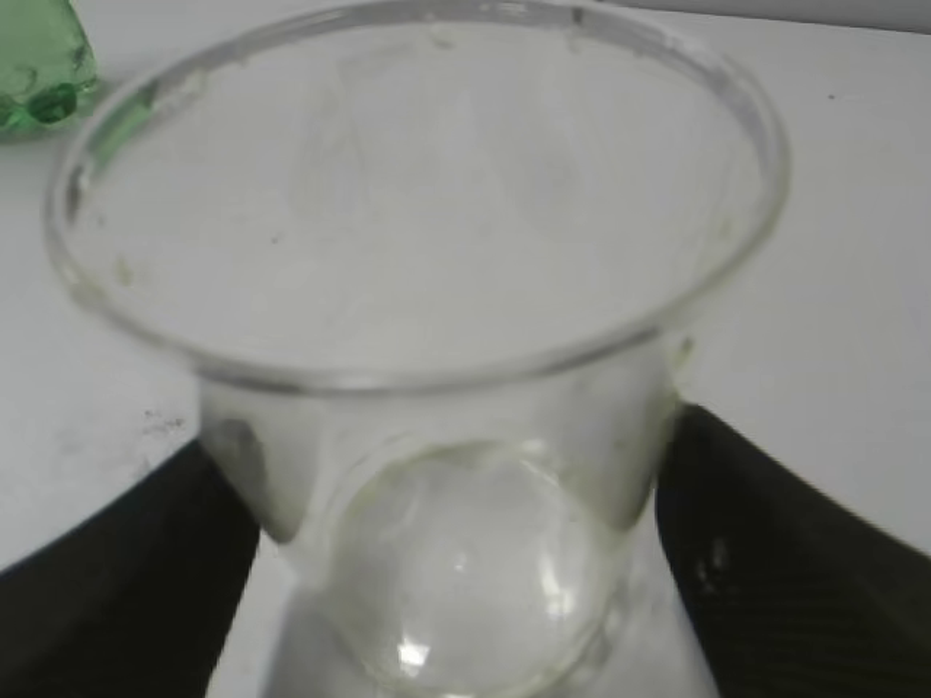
Give me the depth of the green bottle. In centimeters, please. Round it. -> 26
How far is the green bottle displaced vertically from the end effector's aim, in the end effector frame? In centimeters, please. Round it. Positive means up. -> 5
Lateral offset, tool tip to the green bottle? In centimeters, please. Round it. Use signs: + is left. -> 15
